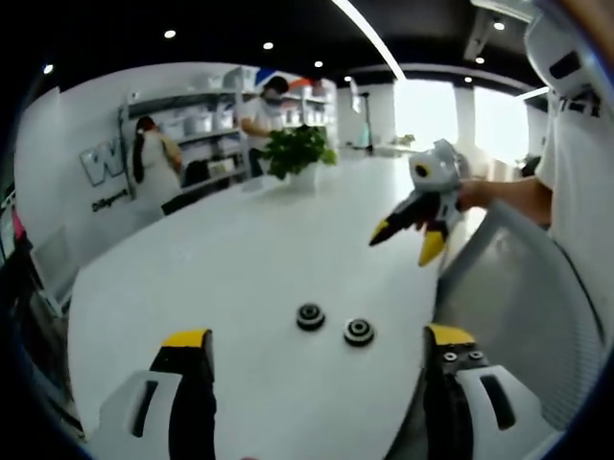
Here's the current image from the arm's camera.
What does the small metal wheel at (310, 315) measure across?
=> roughly 4.1 cm
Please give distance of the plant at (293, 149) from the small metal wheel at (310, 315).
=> roughly 73.4 cm
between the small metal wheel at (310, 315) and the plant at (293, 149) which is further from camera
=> the plant
